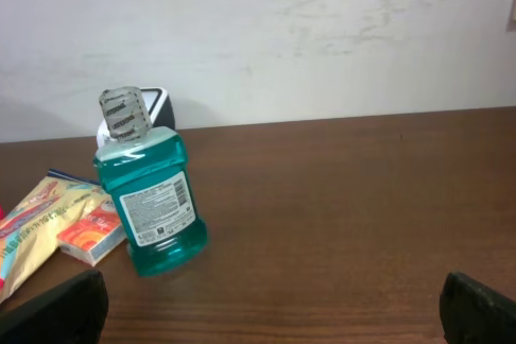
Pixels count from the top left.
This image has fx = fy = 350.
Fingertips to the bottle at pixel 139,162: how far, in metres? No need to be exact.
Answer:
The gap between the jaw tips and the bottle at pixel 139,162 is about 0.22 metres.
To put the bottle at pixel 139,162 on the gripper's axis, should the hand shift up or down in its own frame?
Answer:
To aim directly at the bottle at pixel 139,162, the end effector must shift, in its own frame, down.
